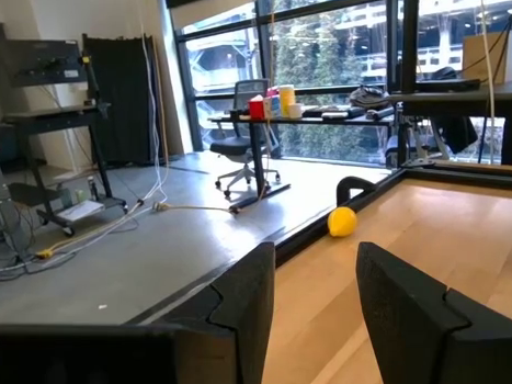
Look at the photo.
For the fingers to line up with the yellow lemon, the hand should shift 7.1 cm right.
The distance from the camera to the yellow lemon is 52.4 cm.
